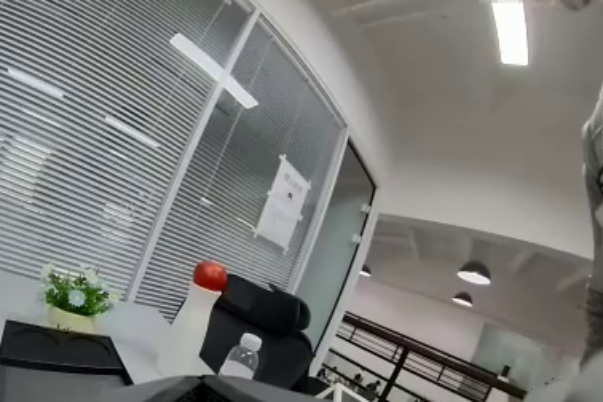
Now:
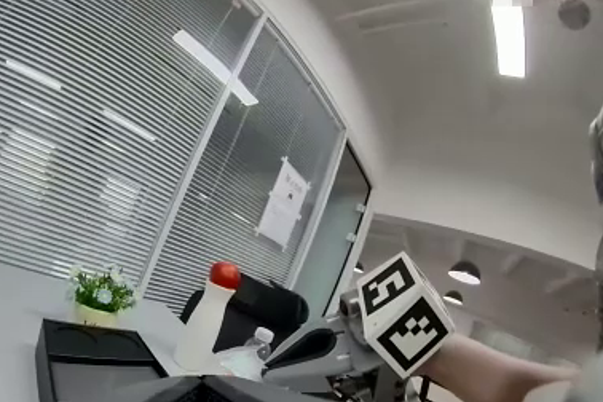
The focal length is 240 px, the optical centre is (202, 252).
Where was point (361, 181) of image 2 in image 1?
[364, 180]
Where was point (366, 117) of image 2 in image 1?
[367, 114]
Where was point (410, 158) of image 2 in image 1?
[415, 156]
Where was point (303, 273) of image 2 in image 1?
[307, 276]
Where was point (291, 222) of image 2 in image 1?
[291, 223]
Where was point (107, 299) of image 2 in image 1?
[80, 301]
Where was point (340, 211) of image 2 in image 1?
[344, 212]
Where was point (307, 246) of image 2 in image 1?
[309, 248]
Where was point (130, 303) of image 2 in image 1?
[107, 307]
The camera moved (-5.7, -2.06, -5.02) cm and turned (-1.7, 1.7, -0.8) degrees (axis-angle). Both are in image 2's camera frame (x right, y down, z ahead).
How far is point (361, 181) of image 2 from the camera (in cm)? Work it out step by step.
Match in image 1: (364, 180)
Lens distortion: too large to triangulate
Estimated depth ≈ 210.5 cm
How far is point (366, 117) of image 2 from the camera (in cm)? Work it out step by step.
Match in image 1: (367, 114)
Lens distortion: too large to triangulate
Estimated depth ≈ 177.4 cm
